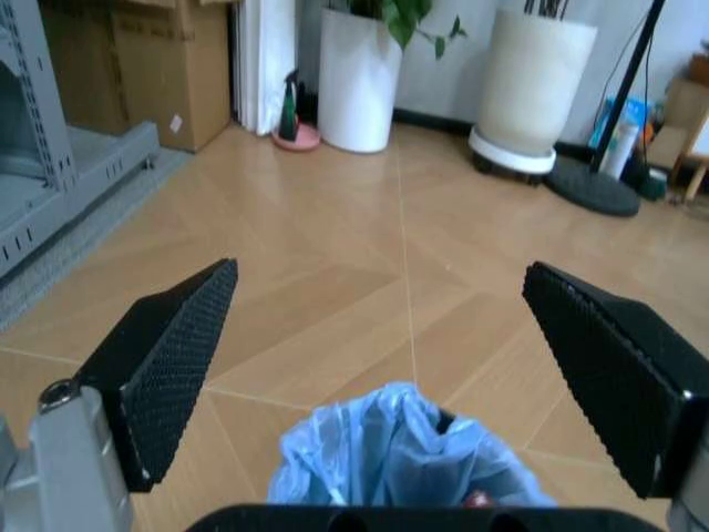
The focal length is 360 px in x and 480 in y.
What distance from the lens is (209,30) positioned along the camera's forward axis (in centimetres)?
131.8

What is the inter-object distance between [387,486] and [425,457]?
0.062 meters

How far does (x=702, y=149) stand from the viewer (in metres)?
1.646

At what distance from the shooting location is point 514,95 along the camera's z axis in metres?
1.462

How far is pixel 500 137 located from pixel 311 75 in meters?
0.974

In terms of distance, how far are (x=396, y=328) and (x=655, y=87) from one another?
1957mm

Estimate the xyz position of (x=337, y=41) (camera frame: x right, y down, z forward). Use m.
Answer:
(-0.055, -0.678, 1.432)

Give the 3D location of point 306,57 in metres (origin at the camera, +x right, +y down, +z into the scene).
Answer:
(-0.231, -0.813, 1.843)

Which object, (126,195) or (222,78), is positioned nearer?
(126,195)

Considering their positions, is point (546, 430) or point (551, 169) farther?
point (551, 169)

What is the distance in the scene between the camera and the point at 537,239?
1.252 m

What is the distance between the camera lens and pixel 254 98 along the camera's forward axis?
1.518 m

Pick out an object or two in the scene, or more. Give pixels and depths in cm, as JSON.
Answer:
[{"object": "blue bag", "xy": [390, 453], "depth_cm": 39.2}]

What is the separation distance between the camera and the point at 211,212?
3.572 ft

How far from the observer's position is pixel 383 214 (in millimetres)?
1227

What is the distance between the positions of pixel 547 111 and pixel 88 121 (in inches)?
71.21

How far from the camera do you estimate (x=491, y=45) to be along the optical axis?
5.002ft

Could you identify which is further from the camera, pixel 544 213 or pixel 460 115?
pixel 460 115
